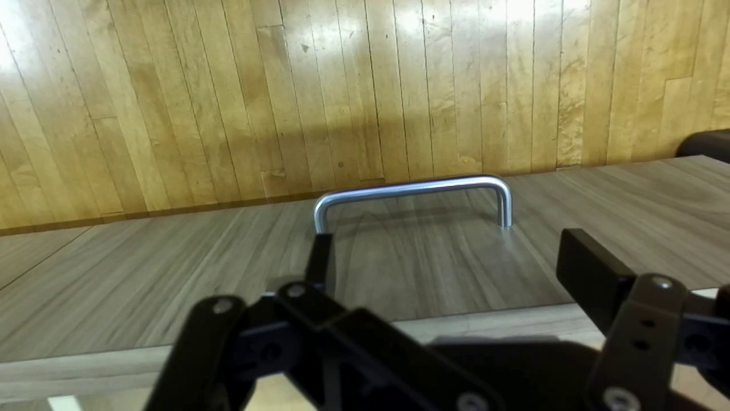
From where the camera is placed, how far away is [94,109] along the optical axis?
3.048ft

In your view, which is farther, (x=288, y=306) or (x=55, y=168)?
(x=55, y=168)

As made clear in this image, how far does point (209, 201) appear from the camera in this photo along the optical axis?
1.005m

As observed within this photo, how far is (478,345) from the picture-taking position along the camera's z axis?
9.7 cm

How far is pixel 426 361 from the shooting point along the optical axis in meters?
0.081

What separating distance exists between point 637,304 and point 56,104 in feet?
3.748

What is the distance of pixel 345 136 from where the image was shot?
94.9 cm

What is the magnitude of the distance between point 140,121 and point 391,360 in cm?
101.9

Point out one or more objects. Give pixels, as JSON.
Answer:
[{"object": "handle", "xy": [417, 188]}]

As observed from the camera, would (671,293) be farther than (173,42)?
No

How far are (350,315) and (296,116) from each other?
0.877 metres

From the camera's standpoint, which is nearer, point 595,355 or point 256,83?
point 595,355

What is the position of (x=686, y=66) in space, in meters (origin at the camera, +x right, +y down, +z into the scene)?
(0.690, -0.301, 0.907)

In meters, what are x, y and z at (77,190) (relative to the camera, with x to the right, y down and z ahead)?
(-0.694, -0.035, 1.003)

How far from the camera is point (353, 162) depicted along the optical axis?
3.190ft

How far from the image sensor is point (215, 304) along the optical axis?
0.108 metres

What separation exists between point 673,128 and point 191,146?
1.103 meters

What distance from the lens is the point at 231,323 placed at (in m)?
0.102
